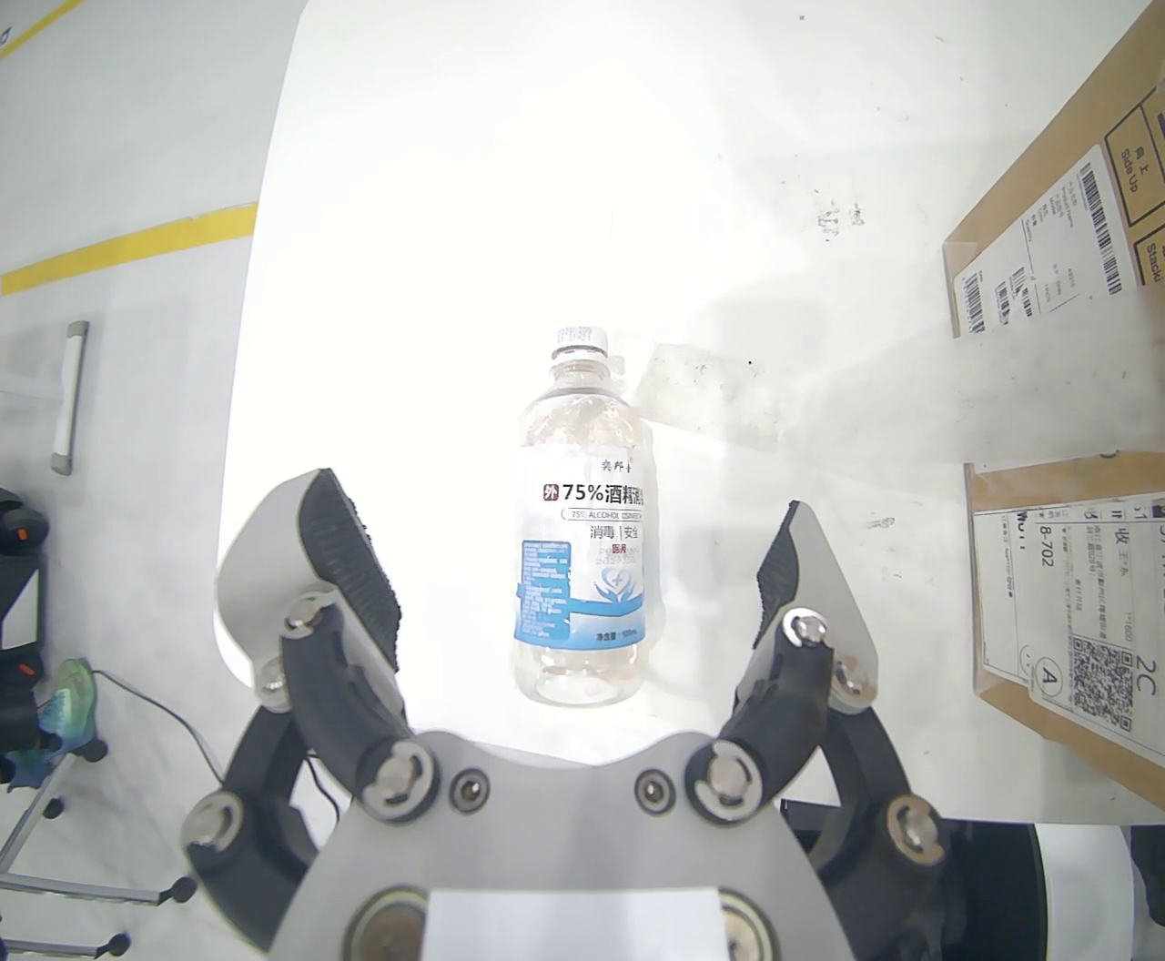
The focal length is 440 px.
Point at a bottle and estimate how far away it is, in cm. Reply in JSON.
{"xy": [580, 625], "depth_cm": 18.4}
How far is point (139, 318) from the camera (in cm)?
116.7
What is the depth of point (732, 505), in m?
0.235
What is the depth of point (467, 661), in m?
0.267
